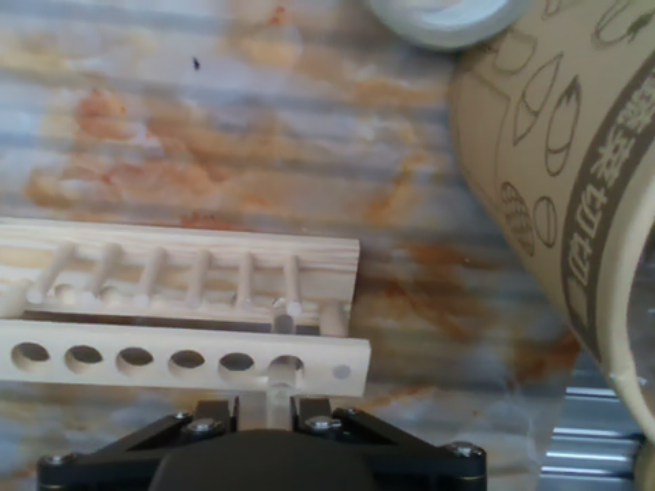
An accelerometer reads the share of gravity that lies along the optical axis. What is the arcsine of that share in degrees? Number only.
64
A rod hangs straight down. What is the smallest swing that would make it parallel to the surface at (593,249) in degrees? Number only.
3
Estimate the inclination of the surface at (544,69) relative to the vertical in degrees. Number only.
2
